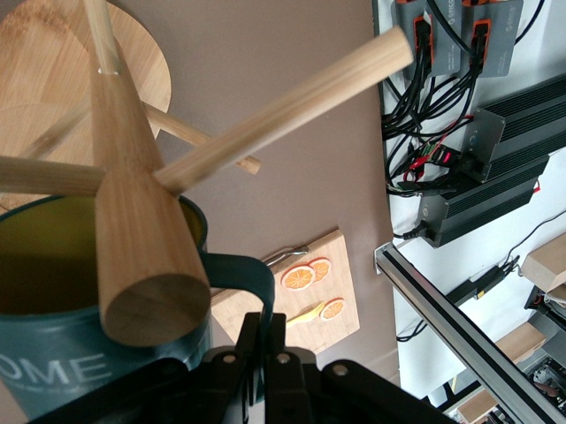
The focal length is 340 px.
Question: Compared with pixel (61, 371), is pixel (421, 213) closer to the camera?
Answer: nope

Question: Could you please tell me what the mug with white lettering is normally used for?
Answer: It is normally used for holding drinks such as coffee or tea.

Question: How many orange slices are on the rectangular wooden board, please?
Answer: Three orange slices

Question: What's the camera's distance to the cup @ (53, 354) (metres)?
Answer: 0.095 m

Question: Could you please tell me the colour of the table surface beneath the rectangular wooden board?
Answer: Greyish brown

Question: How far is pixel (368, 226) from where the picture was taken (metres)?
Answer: 0.587 m

